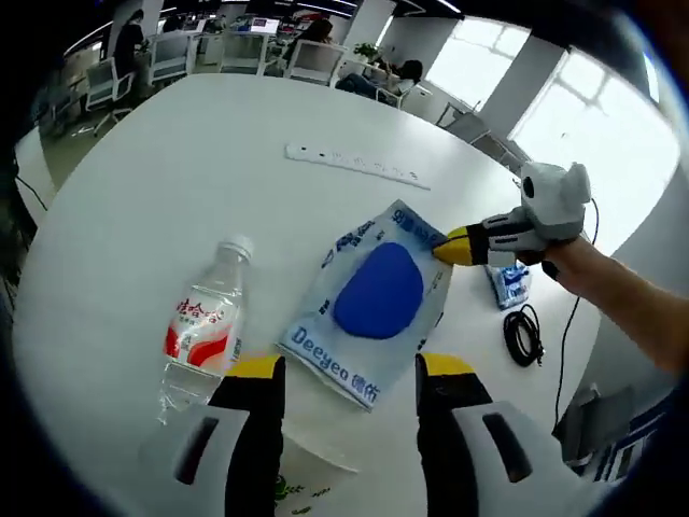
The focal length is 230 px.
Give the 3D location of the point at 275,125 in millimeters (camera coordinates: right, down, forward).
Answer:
(-150, -260, 378)

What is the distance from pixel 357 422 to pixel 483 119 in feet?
10.79

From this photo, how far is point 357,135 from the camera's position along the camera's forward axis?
47.1 centimetres

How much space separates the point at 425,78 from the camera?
3087 millimetres

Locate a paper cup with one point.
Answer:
[307, 479]

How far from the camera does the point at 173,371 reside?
119mm

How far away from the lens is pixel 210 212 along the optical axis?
0.22m

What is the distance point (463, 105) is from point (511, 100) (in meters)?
0.85

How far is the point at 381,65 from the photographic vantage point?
7.566 feet

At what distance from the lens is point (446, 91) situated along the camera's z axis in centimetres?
272.3

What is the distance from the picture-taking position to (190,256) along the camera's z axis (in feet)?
0.60

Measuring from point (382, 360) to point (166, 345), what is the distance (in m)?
0.18

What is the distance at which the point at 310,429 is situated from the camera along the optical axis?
143 millimetres

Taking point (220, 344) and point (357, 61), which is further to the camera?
point (357, 61)

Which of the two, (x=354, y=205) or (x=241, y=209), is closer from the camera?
(x=241, y=209)

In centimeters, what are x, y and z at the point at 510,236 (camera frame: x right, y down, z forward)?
(17.1, -2.2, 19.9)

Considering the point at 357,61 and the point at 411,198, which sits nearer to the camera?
the point at 411,198

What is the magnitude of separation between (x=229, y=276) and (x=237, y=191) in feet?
0.49
